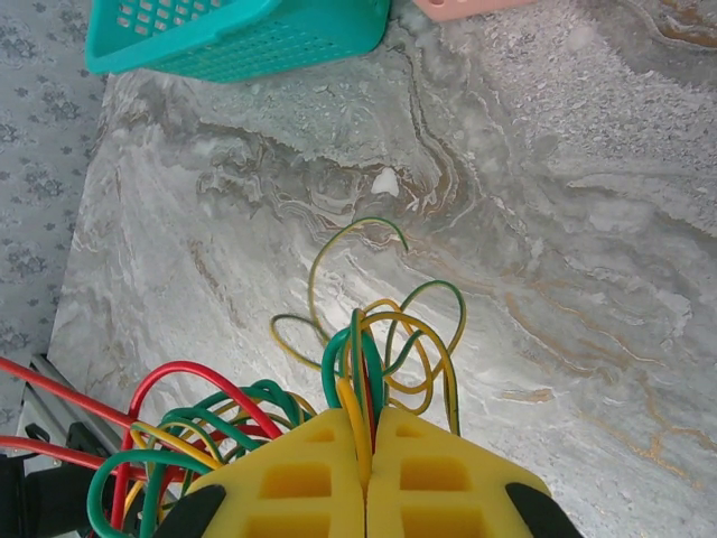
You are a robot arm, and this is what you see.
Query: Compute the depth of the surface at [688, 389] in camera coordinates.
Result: About 17.1 centimeters.
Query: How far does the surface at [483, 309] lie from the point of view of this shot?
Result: 22.7 centimeters or so.
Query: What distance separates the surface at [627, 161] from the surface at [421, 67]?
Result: I get 13.6 centimeters.
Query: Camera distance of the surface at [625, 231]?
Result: Somewhere near 19.1 centimeters.
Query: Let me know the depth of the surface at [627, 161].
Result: Its depth is about 19.4 centimeters.
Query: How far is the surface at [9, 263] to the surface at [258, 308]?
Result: Just about 50.1 centimeters.
